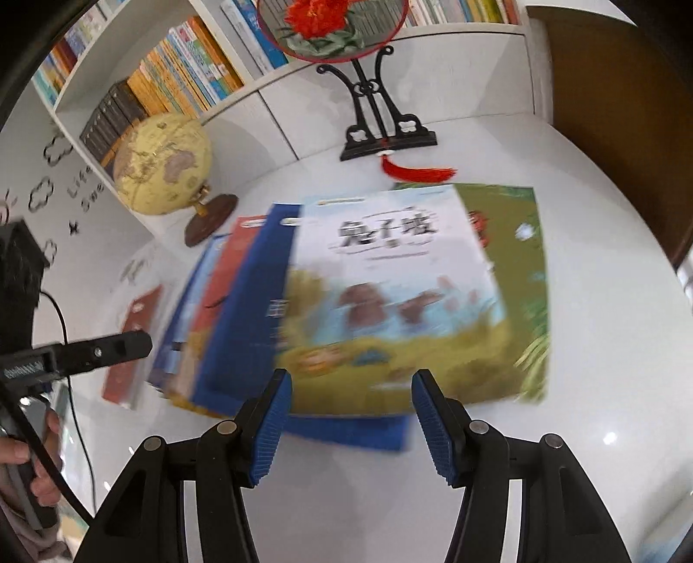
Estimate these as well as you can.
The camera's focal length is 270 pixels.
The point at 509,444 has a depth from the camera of 63 mm.
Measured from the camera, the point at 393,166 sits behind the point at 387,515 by 196 mm.
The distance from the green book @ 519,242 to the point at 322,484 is 256 mm.
